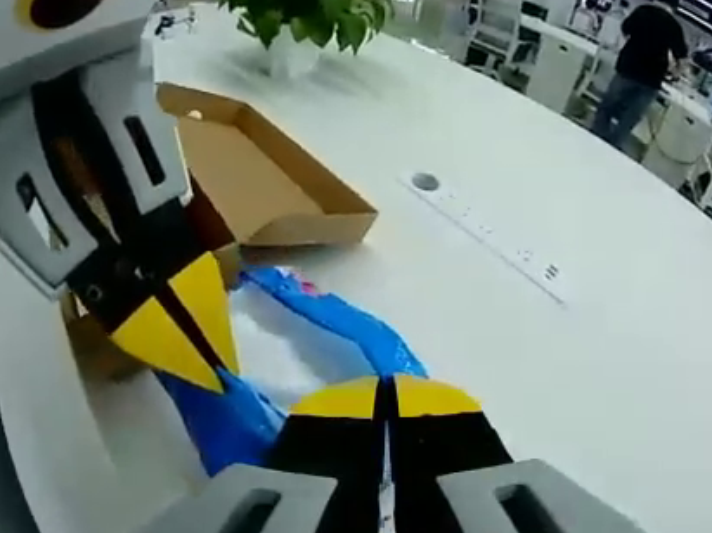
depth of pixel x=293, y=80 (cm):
70
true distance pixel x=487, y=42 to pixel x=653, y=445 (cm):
340
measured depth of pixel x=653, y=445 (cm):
25
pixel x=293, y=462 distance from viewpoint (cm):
7
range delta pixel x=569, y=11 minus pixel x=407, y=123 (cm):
296
